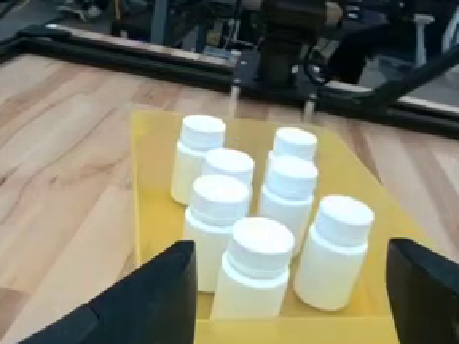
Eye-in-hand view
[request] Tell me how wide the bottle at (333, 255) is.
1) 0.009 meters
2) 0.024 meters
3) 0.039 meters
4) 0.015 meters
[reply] 3
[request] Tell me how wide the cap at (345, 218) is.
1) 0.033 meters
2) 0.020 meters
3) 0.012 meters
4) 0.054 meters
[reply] 1
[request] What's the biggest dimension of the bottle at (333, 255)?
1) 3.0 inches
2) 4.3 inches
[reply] 1
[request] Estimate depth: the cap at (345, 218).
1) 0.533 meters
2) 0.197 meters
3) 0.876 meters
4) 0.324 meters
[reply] 4
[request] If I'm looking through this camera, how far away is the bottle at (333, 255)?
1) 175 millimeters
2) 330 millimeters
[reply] 2
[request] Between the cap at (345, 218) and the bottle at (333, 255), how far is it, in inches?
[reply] 1.0 inches
